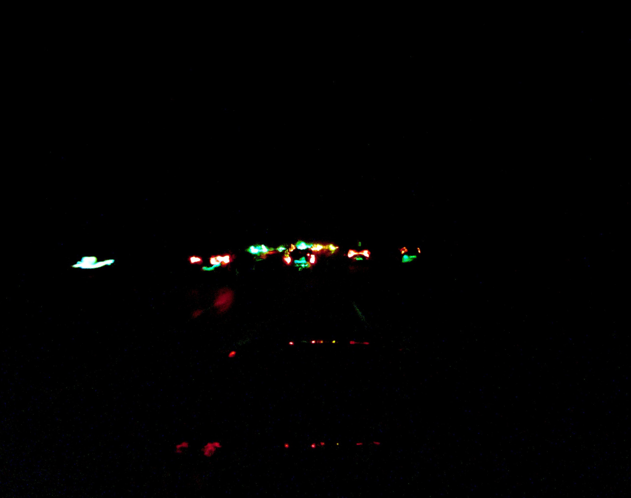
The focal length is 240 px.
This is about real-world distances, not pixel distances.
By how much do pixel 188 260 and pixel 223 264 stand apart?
1.20 metres

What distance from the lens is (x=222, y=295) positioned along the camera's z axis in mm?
7217

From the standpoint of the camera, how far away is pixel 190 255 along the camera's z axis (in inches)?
340

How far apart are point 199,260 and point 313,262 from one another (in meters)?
5.04

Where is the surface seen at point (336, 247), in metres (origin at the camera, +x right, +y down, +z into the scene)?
(4.73, 0.02, 68.06)

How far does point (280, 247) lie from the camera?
37.4ft

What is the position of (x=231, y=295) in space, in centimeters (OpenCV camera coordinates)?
(-274, 145, 729)

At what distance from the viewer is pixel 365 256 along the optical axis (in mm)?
17545

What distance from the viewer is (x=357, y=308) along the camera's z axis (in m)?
5.52

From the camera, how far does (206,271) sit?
8.63 meters

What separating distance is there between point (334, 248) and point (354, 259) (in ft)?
166

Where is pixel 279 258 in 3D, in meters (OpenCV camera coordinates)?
(-1.99, 0.53, 11.54)

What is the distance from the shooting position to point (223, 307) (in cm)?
587

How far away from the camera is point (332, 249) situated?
223 ft

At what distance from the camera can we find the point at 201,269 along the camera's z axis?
8.63 metres
